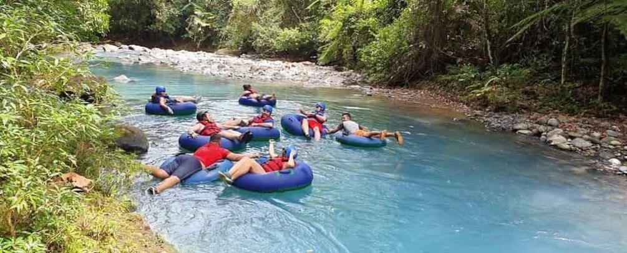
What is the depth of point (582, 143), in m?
8.395
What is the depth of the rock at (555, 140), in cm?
865.6
